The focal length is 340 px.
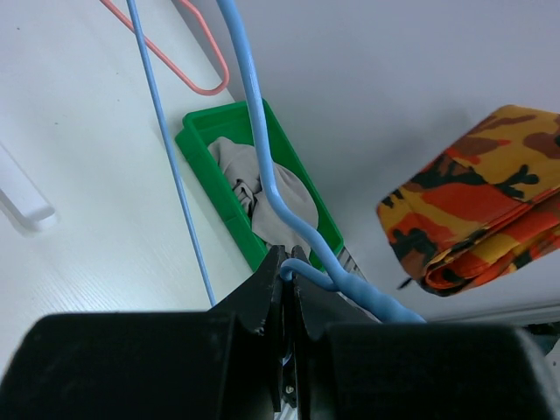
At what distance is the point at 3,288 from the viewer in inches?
13.84

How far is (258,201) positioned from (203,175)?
10.5 centimetres

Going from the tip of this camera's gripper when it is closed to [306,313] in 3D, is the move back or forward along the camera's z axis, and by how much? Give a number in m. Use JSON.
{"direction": "back", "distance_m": 0.072}

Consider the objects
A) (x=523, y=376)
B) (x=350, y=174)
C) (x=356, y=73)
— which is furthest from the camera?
(x=350, y=174)

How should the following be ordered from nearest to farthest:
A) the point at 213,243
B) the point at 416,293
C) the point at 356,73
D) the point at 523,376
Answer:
the point at 523,376 < the point at 213,243 < the point at 356,73 < the point at 416,293

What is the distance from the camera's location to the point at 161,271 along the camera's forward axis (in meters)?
0.488

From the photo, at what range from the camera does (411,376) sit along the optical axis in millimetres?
30

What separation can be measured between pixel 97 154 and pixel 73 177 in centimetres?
5.1

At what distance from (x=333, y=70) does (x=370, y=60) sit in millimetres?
75

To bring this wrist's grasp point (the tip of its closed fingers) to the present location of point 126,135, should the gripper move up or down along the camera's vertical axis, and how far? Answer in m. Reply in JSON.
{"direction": "up", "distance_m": 0.135}

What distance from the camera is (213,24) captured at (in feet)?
2.449

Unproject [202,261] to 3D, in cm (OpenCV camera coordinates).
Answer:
(-12.8, 7.9, 53.3)

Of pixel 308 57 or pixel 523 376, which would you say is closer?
pixel 523 376

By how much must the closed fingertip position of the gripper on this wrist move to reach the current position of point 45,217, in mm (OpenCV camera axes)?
(-272, -11, 235)

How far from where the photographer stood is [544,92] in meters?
0.555

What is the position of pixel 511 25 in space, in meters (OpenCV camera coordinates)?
(0.360, -0.293, 0.536)

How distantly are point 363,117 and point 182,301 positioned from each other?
1.621 feet

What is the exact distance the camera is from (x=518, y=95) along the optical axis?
572 mm

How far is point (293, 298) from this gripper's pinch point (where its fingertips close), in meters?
0.061

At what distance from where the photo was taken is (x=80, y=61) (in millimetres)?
506

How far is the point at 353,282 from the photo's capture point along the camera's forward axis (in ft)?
0.305

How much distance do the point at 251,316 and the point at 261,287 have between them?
0.070 feet

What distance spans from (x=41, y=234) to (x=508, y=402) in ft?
1.549

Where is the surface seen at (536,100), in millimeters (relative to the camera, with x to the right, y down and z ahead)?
(422, -184, 564)

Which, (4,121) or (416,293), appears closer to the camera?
(4,121)

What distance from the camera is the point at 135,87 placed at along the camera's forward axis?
1.856 ft

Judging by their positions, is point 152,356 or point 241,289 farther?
point 241,289
